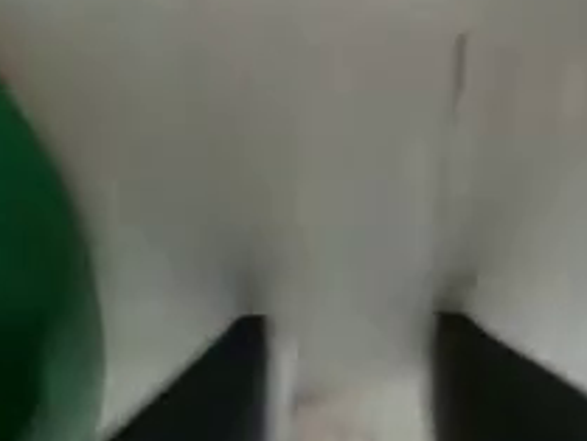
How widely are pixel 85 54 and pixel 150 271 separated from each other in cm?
2.8

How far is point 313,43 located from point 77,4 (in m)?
0.023

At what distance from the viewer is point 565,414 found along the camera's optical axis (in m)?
0.079

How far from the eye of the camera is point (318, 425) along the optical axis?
0.119m

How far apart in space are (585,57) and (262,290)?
0.144 feet

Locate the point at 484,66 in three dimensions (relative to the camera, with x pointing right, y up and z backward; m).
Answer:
(0.018, 0.015, -0.088)

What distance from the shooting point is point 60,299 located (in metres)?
0.091

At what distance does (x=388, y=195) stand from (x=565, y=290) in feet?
0.078

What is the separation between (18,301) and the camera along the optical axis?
0.083 metres

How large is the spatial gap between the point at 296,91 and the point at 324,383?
0.135 feet

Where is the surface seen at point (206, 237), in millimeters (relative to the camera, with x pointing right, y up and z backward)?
(-10, -2, -103)

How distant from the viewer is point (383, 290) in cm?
10.6

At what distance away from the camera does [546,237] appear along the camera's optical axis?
100 millimetres

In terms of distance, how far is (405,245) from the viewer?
102 millimetres

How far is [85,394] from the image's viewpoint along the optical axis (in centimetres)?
9.7

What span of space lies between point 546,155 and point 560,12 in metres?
0.016

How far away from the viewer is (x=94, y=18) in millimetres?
88

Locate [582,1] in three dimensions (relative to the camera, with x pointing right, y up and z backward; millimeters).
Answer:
(26, 20, -84)
